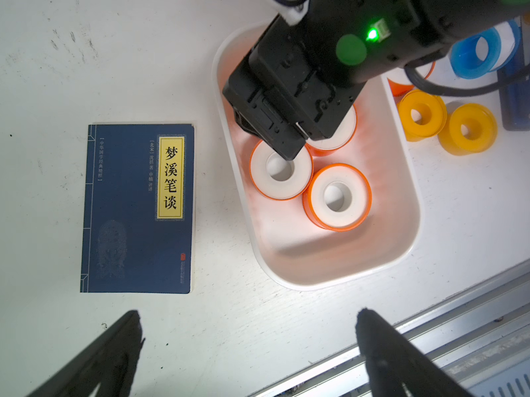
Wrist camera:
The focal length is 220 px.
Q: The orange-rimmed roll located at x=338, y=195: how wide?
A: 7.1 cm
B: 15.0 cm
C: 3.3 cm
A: A
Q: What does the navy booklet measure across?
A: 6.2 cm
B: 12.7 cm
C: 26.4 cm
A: B
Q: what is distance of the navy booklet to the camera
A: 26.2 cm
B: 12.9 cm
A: A
